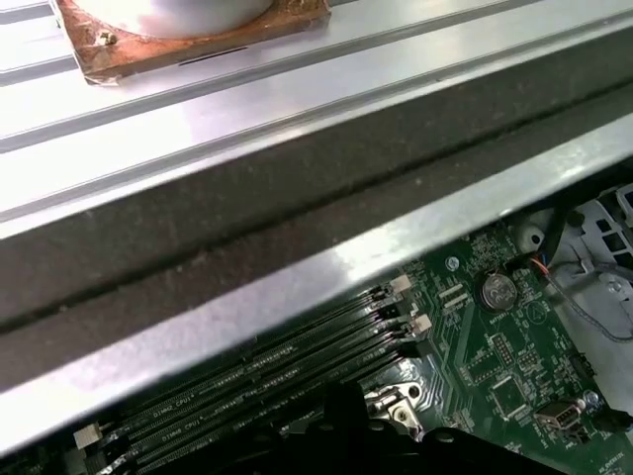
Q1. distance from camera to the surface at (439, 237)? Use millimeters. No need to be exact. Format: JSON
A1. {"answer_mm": 47}

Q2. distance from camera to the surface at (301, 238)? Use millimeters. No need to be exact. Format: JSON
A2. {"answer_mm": 44}

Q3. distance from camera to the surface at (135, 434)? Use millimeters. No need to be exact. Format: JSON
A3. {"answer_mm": 161}

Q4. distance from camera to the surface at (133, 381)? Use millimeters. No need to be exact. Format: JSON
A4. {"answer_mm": 37}

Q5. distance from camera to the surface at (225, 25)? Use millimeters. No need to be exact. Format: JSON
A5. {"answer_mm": 235}

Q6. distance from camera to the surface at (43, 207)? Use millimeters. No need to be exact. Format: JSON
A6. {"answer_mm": 203}

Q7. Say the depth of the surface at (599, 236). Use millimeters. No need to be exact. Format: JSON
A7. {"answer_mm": 242}

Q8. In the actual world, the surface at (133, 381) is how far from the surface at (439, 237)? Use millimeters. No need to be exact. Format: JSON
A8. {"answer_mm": 37}

